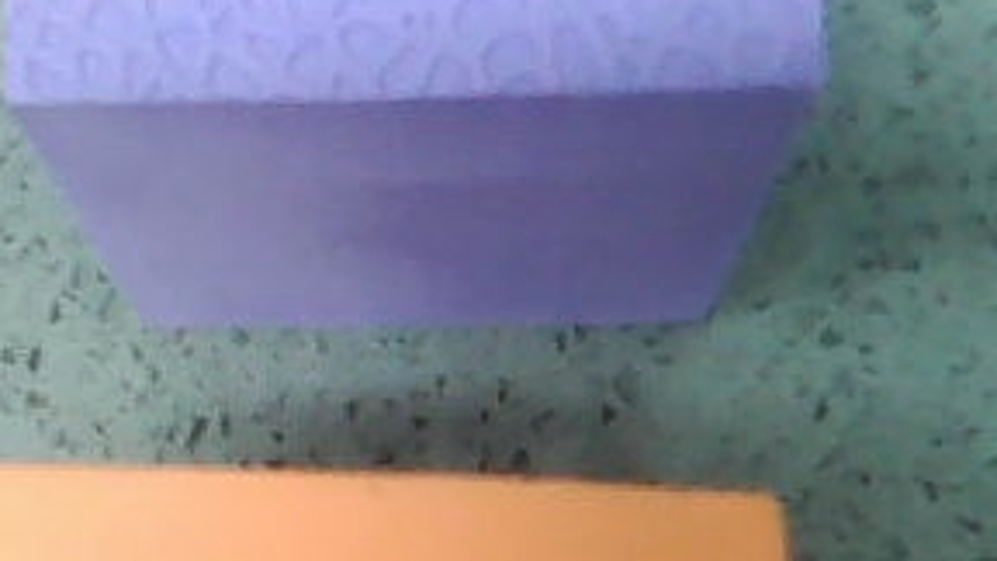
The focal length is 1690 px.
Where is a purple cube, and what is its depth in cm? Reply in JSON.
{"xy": [385, 39], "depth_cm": 12.6}
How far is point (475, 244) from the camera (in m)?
0.155
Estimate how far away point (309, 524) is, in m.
0.108
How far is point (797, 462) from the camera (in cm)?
17.8
